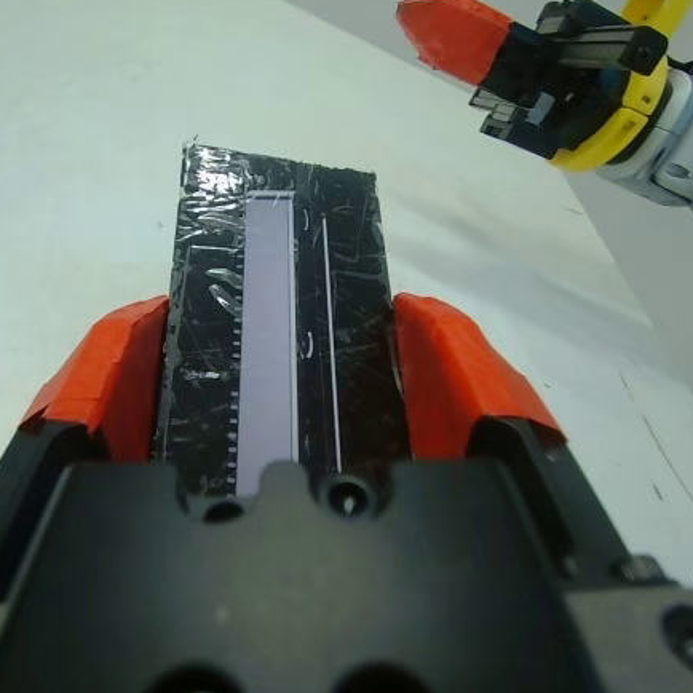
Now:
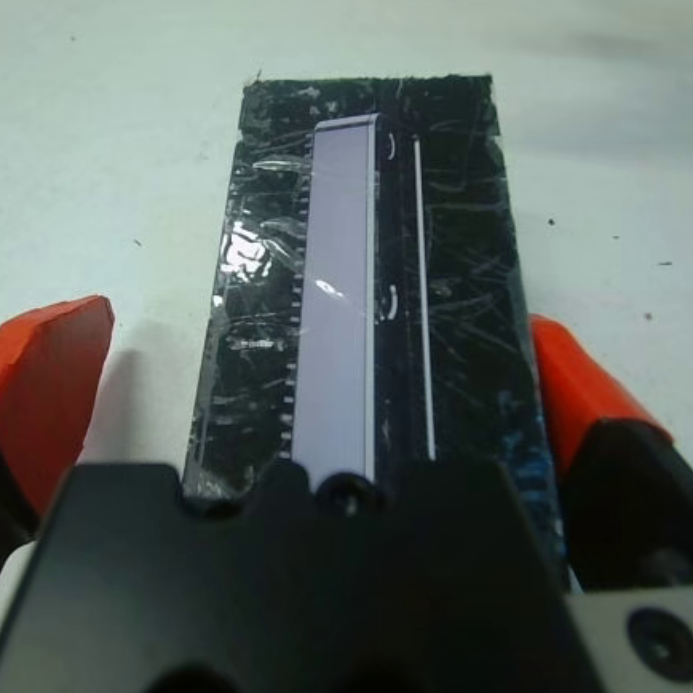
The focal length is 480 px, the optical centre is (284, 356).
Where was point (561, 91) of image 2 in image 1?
[440, 249]
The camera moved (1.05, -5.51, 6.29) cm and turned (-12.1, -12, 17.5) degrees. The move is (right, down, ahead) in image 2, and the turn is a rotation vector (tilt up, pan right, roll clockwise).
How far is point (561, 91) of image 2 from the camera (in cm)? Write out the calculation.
Same point in image 1: (440, 249)
Lens distortion: small
With the camera's turn undone = (440, 249) rotated by (12.1, 12, -17.5) degrees = (514, 52)
Parallax in x = 514 - 561 = -47 px
Pixels from centre = 514 - 284 = 230 px
Depth = (focal length · move right - pixels from centre · move ahead) / parallax = (480 · 1.05 - 230 · 6.29) / (-47) = (504 - 1446.7) / (-47) = -942.7 / (-47) = 20.1 cm
